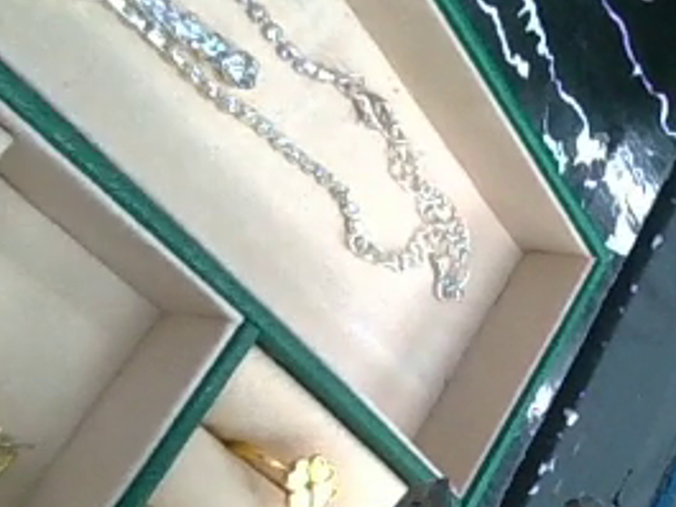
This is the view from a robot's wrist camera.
What's the distance to the spot at pixel x=389, y=90 from the camera position? In inches, please. Return JSON. Answer: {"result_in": 7.7}
depth from camera for the spot at pixel x=419, y=3
In inches, please. Return JSON. Answer: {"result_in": 7.0}
What's the range from the camera to the spot at pixel x=539, y=464? In inches, please. Return JSON. Answer: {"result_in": 9.6}
depth of the spot at pixel x=330, y=146
In inches, please. Return JSON. Answer: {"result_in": 7.4}
Estimate the camera's range to the spot at pixel x=644, y=215. In inches, please. Return JSON. Answer: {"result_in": 10.4}
What is the distance between the camera and the spot at pixel x=65, y=347? In inches, please. Return JSON. Answer: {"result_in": 6.2}
Work out how far the spot at pixel x=539, y=464 is from the spot at pixel x=419, y=3. In inches, please. Return JSON. Answer: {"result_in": 4.8}
Does the spot at pixel x=195, y=169 lie beyond 11 inches of the camera? Return JSON. Answer: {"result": false}
